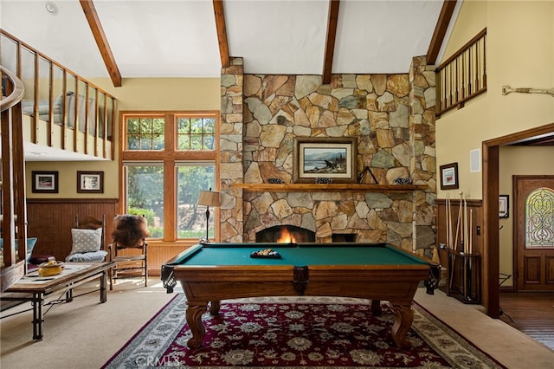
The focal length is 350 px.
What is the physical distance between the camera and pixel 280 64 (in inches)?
229

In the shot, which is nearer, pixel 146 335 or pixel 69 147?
pixel 146 335

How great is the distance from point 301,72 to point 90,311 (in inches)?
184

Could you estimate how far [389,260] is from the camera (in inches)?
127

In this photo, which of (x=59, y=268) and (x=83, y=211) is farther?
(x=83, y=211)

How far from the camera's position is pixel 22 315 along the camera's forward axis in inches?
158

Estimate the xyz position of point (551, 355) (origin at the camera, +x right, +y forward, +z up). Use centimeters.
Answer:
(239, 303, -149)

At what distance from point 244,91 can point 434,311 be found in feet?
14.2

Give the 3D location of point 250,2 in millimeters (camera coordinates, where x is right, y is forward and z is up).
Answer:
(-389, 5133, 2686)

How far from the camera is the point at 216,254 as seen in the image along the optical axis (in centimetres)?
351

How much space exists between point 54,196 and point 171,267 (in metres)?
4.57

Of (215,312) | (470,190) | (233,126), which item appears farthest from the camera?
(233,126)

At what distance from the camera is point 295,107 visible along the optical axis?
19.5 feet

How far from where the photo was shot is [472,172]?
467 centimetres

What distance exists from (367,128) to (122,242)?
4457mm

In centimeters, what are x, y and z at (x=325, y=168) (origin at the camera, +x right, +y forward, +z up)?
(83, 588, 27)

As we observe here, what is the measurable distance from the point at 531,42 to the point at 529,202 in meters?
2.63

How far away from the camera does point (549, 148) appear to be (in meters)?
5.19

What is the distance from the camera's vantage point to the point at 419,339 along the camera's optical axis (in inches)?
131

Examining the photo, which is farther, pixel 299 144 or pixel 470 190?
pixel 299 144

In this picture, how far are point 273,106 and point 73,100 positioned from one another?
3069mm

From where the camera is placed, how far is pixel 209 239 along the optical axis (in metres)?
6.29

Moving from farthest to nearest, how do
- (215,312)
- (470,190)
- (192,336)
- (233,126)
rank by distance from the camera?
1. (233,126)
2. (470,190)
3. (215,312)
4. (192,336)
